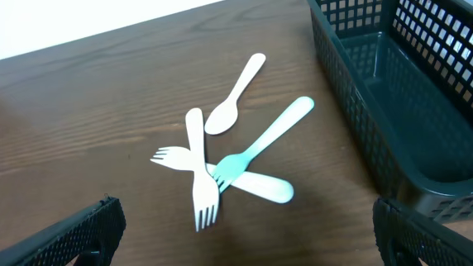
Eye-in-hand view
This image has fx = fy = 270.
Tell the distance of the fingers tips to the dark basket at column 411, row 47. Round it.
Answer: 33 centimeters
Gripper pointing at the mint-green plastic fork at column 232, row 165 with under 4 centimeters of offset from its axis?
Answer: no
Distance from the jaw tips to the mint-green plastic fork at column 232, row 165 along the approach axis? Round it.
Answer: 14 centimeters
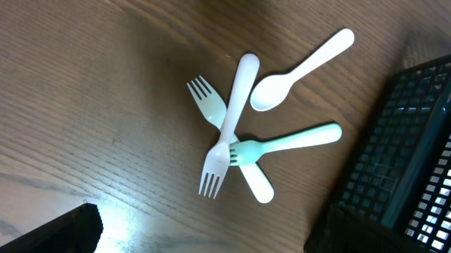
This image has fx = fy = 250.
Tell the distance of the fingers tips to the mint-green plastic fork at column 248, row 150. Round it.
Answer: 17 centimeters
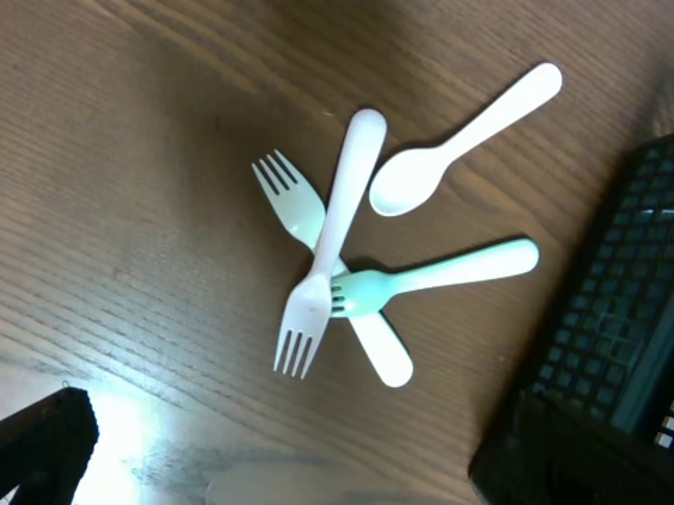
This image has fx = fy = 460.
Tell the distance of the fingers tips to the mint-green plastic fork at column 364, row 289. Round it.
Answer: 17 centimeters
